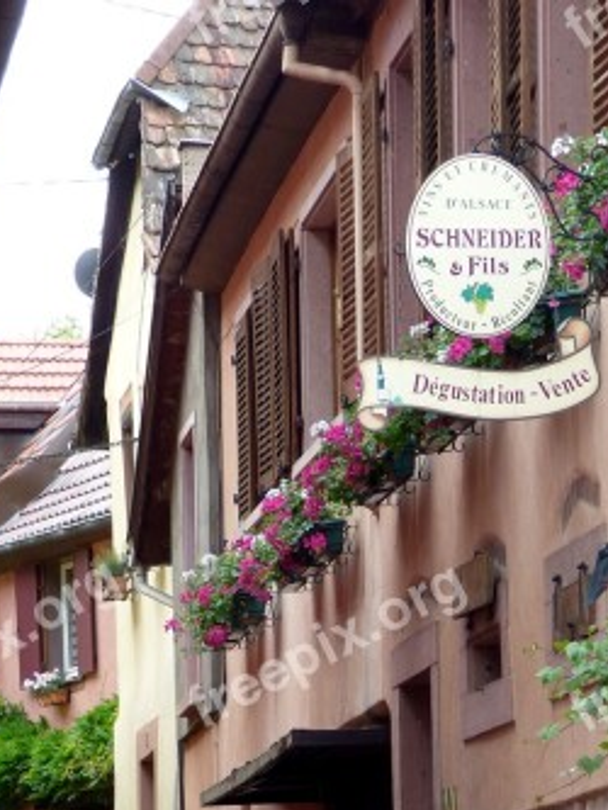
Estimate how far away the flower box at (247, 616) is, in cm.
1585.9
